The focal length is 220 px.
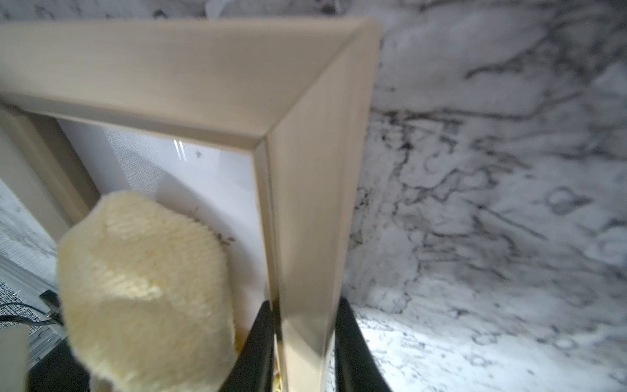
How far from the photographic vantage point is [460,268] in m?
0.063

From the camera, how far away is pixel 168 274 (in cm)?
8.2

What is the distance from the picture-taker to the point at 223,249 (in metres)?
0.094

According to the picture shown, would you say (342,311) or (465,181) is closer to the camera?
(465,181)

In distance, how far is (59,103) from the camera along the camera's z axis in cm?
7.8

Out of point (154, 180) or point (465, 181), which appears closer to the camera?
point (465, 181)

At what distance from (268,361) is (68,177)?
0.379 ft

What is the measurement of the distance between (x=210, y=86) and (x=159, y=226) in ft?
0.201

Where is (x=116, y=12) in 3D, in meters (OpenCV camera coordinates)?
(-0.055, -0.049, 0.064)

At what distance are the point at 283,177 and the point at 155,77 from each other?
0.043 meters

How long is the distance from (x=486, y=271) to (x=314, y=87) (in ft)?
0.214

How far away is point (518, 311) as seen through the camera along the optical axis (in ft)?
0.208

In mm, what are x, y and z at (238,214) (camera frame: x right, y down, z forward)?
(-25, 8, 81)

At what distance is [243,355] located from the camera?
2.61 inches

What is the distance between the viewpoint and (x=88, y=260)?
80 millimetres

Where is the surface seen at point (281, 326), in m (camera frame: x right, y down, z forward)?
(-0.010, 0.051, 0.089)

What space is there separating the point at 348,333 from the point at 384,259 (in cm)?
2.5

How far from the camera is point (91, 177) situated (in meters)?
0.107

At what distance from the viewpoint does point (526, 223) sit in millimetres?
51

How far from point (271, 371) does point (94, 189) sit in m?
0.115
